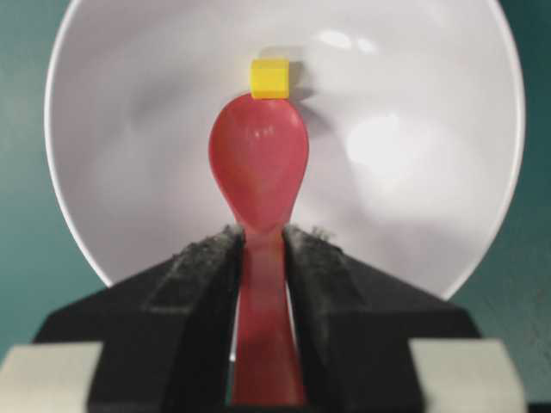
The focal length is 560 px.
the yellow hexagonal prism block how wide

0.014 meters

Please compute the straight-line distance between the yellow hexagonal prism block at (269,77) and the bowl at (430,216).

0.075 meters

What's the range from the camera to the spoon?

0.186 meters

